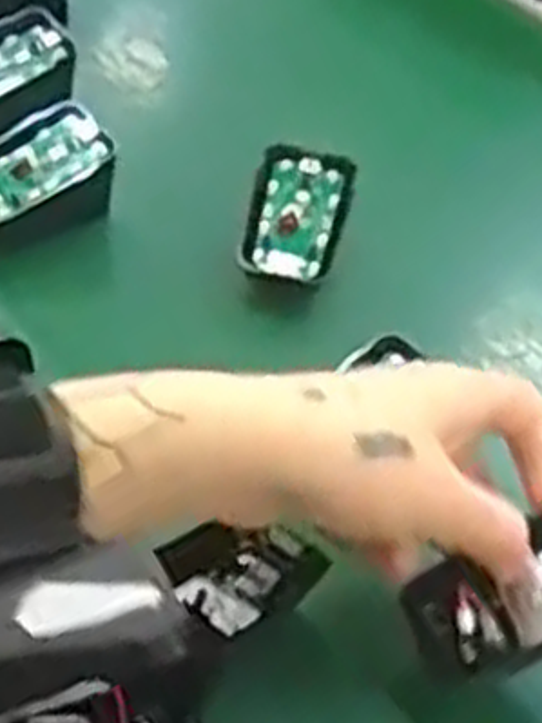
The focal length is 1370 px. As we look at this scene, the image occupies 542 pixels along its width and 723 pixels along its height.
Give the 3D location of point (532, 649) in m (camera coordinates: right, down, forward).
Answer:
(0.086, 0.095, 0.444)

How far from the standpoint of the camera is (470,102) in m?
0.957

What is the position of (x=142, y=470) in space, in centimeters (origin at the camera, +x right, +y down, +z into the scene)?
(-3.5, 3.0, 37.6)

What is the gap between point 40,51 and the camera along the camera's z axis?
26.61 inches

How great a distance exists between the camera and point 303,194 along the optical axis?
61.9cm

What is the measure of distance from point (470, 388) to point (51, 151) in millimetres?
258

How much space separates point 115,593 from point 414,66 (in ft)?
2.284

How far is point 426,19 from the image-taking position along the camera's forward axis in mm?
933

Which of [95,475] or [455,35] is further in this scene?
[455,35]

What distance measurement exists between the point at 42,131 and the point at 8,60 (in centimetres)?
7.0

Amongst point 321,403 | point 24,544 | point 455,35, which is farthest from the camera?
point 455,35

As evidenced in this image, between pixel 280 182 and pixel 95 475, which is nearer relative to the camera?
pixel 95 475

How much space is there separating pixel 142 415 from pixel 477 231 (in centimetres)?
68.1

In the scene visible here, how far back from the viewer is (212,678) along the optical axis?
0.447 metres

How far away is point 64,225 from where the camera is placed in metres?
0.621

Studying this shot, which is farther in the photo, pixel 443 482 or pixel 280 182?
pixel 280 182

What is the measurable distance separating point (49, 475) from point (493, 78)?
2.127 ft

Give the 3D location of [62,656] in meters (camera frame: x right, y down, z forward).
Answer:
(-0.051, 0.073, 0.336)

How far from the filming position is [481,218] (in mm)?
1009

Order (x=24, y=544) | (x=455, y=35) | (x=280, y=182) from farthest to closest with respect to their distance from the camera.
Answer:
(x=455, y=35) → (x=280, y=182) → (x=24, y=544)

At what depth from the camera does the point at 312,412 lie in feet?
1.294

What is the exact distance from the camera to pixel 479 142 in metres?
0.973

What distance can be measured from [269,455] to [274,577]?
104 millimetres
